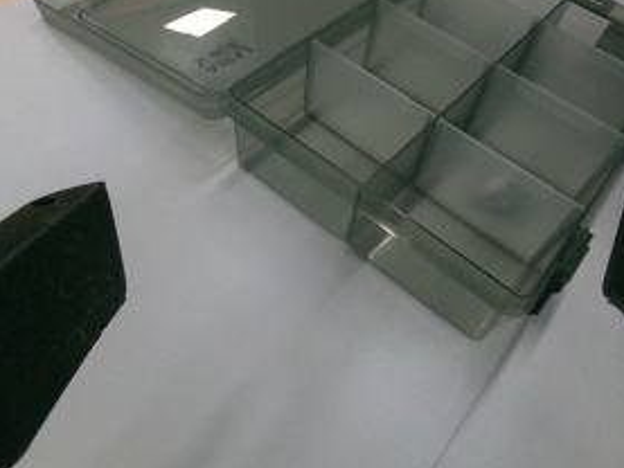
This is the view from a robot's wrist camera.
Query: the camera and the box at <462, 140> more than 300 mm apart? Reply YES or NO.
Result: NO
Query: How far back from the lens is the spot at <577, 374> in millimeters?
Result: 180
Query: Compute the depth of the spot at <197, 106> in camera coordinates. Report lengths in millimeters.
Result: 233
Query: Which is closer to the camera if you compare the spot at <230, 284> and the spot at <134, 79>?
Result: spot at <230, 284>
Query: Estimate depth: the spot at <571, 156>. Report lengths in millimeters.
Result: 211
